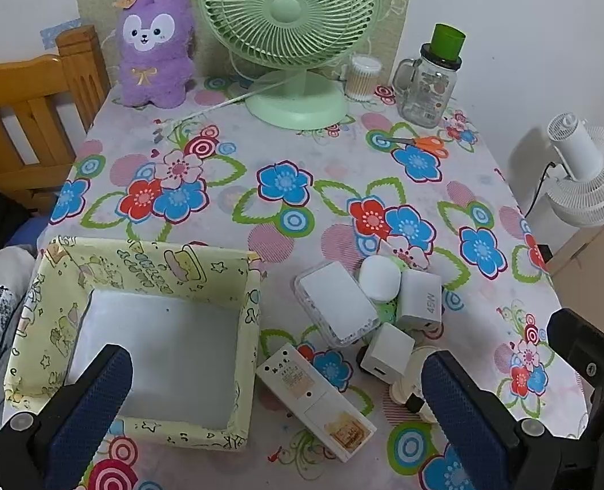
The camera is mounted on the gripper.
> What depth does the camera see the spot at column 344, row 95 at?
Estimated at 58.5cm.
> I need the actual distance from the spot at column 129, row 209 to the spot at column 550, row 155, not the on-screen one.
Straight line: 111.3cm.
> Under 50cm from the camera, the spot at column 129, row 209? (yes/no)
yes
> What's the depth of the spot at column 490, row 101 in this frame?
It's about 70.6cm away.
